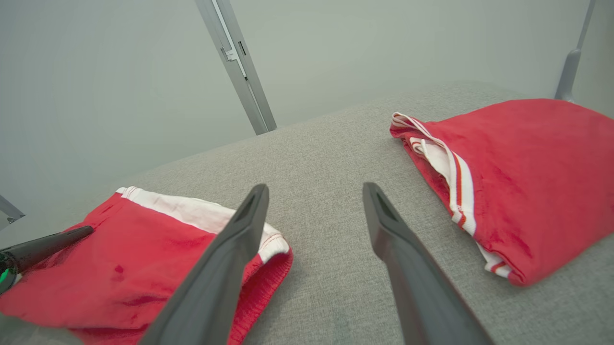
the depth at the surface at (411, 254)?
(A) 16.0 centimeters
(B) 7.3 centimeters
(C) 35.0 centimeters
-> B
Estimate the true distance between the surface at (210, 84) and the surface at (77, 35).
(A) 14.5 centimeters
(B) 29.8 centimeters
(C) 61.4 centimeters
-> B
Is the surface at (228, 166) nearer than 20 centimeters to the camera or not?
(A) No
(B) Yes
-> A
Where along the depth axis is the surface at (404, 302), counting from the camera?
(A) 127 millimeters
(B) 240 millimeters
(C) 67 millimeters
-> C
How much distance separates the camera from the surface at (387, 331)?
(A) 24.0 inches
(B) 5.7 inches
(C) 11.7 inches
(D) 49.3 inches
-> B
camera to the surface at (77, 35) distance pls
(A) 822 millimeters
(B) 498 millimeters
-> B
